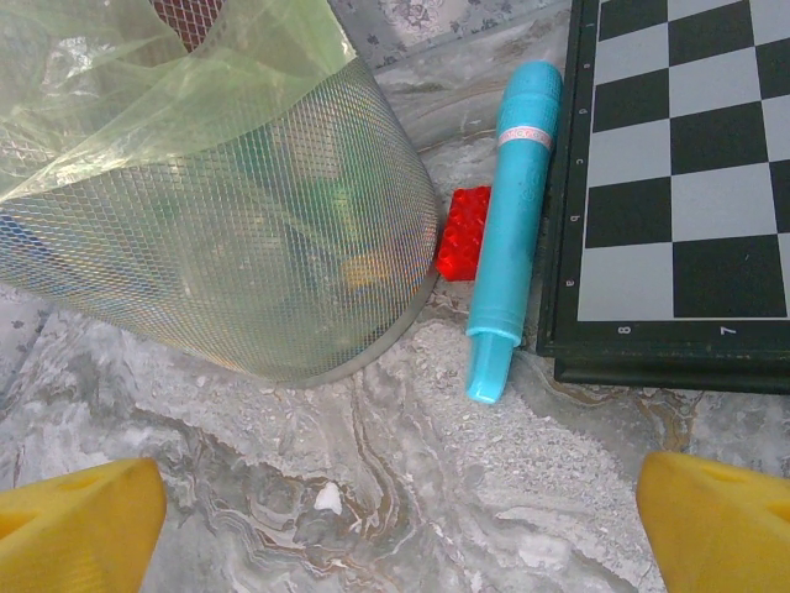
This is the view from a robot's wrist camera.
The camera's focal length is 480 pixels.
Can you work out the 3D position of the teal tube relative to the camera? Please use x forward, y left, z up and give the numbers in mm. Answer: (315, -89, 128)
